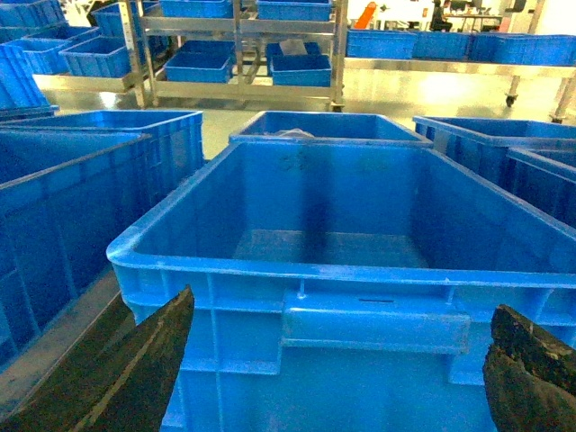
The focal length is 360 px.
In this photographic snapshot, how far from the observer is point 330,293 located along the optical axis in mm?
202

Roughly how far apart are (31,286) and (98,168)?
0.175 meters

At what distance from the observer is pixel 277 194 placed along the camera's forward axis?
61.5 centimetres

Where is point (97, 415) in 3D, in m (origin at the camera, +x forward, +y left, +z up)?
(0.061, 0.034, -0.033)

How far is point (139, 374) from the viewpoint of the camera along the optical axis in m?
0.074

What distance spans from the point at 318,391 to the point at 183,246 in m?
0.167

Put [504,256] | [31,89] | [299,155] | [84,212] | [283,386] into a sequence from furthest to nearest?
1. [31,89]
2. [299,155]
3. [84,212]
4. [504,256]
5. [283,386]

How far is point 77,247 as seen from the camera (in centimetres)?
43.2

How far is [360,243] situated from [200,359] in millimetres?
418

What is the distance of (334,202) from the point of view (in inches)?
24.32

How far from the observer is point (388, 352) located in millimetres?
213

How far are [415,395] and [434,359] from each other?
0.031 meters

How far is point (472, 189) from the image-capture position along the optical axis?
40.4 centimetres

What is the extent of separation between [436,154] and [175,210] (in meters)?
0.398

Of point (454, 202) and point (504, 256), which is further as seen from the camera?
point (454, 202)

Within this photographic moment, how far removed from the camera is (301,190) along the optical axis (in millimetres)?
611

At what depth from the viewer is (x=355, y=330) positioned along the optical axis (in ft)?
0.649

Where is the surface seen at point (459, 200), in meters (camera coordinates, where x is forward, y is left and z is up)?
(0.437, -0.200, 0.028)

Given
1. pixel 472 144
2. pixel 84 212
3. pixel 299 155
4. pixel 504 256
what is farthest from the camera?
pixel 472 144

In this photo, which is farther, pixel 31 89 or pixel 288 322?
pixel 31 89

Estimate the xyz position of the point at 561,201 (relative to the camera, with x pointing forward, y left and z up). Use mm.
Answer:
(486, -362, 31)

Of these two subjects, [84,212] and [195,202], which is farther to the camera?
[84,212]

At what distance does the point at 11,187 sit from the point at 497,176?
692mm
